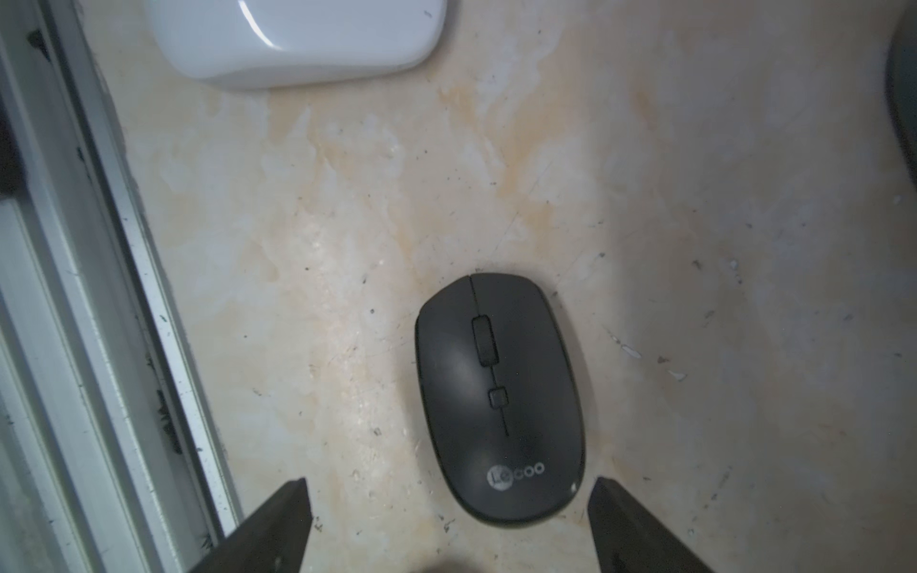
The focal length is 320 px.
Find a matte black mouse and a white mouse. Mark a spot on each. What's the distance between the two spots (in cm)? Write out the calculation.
Matte black mouse: pixel (498, 388), depth ≈ 11.4 cm
White mouse: pixel (240, 44), depth ≈ 10.5 cm
Gap across the image ≈ 13.7 cm
Depth gap = 11.4 - 10.5 = 0.9 cm
Distance = sqrt(gap across the image^2 + depth gap^2) = sqrt(13.7^2 + 0.9^2) = 13.7 cm
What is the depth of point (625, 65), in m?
0.120
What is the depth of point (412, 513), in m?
0.147
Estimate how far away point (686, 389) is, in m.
0.133
